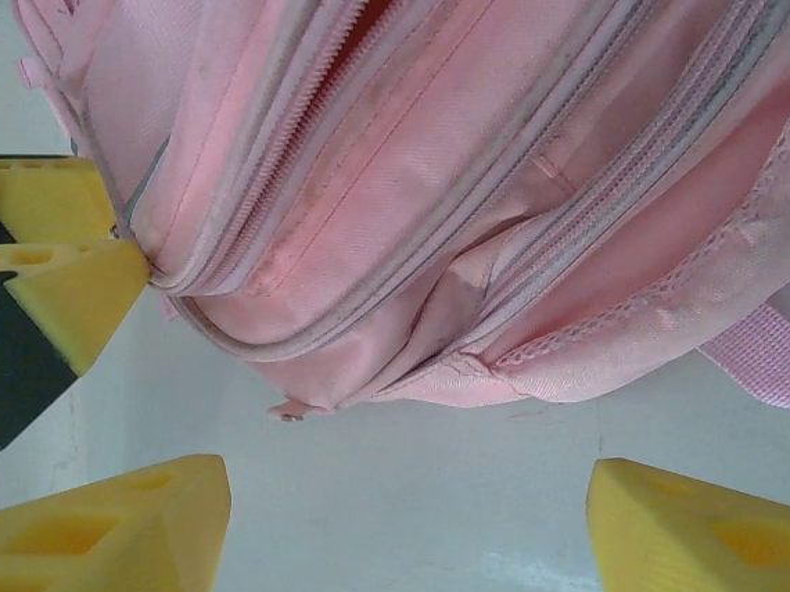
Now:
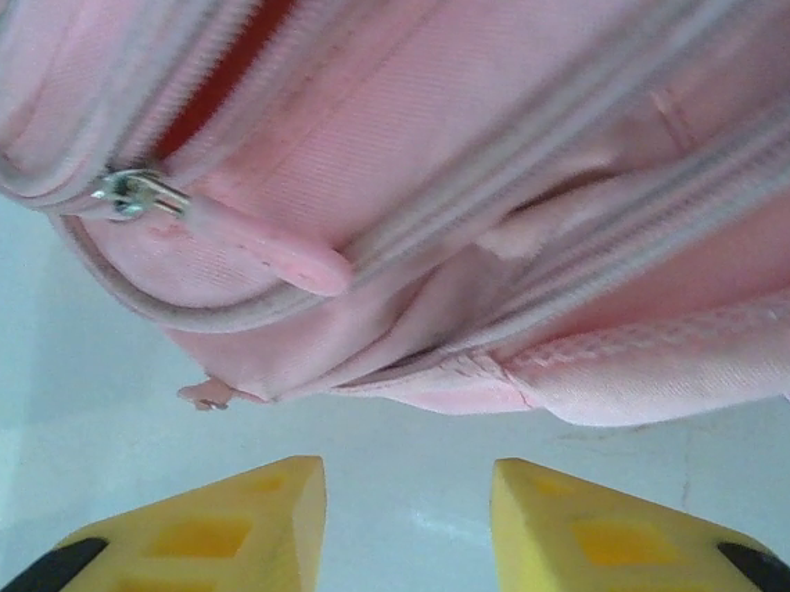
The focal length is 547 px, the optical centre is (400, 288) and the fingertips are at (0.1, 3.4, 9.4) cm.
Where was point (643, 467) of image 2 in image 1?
[570, 430]
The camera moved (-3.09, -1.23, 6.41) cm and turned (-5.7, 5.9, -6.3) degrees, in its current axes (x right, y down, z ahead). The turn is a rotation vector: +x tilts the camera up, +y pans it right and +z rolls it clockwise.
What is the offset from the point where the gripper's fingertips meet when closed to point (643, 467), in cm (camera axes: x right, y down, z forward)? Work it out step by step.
Match in image 1: (570, 430)
Lens distortion: small
Without the rotation = (570, 430) rotated by (5.7, -5.9, 6.3) degrees = (494, 384)
Parallax in x = 494 - 643 = -149 px
Pixels from centre = 494 - 400 = 94 px
Depth = (focal length * move right - pixels from centre * move ahead) / parallax = (547 * (-3.09) - 94 * 6.41) / (-149) = (-1690.23 - 602.54) / (-149) = -2292.77 / (-149) = 15.4 cm
Right of the camera = (x - centre x) * depth / focal length = (643 - 400) * 15.4 / 547 = 6.8 cm
Down from the camera = (y - centre y) * depth / focal length = (467 - 288) * 15.4 / 547 = 5.0 cm
Offset = (right, down, depth) - fingertips = (6.8, 5.0, 15.4) - (0.1, 3.4, 9.4) = (6.7, 1.6, 6.0) cm
Would the fingertips close on that exact spot? no
